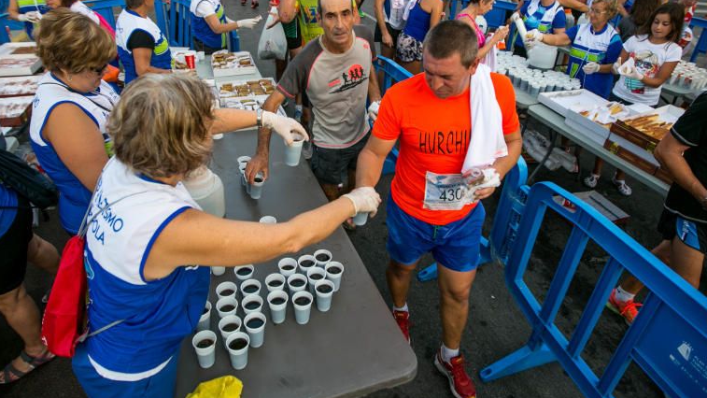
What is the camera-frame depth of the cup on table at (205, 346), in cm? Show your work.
Edge pixels: (204, 329), (204, 369)
Physical size parallel to the image plane ≈ 16.5 cm
Size in the image = 369 − 329 = 40 px
Focal length ≈ 410 px
Distance from the camera = focal length × physical size ÷ size in the image = 410 × 16.5 ÷ 40 = 169.1 cm
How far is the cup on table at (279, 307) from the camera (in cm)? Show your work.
Edge pixels: (277, 289), (277, 324)
Physical size parallel to the image plane ≈ 16.3 cm
Size in the image = 324 − 289 = 35 px
Distance from the camera = focal length × physical size ÷ size in the image = 410 × 16.3 ÷ 35 = 190.9 cm
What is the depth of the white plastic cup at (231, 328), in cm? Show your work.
Edge pixels: (225, 316), (225, 346)
Physical size parallel to the image plane ≈ 13.5 cm
Size in the image = 346 − 316 = 30 px
Distance from the camera = focal length × physical size ÷ size in the image = 410 × 13.5 ÷ 30 = 184.5 cm
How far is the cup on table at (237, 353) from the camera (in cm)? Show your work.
Edge pixels: (238, 331), (237, 370)
Physical size parallel to the image plane ≈ 16.3 cm
Size in the image = √((238 − 237)² + (370 − 331)²) = 39 px
Distance from the camera = focal length × physical size ÷ size in the image = 410 × 16.3 ÷ 39 = 171.4 cm
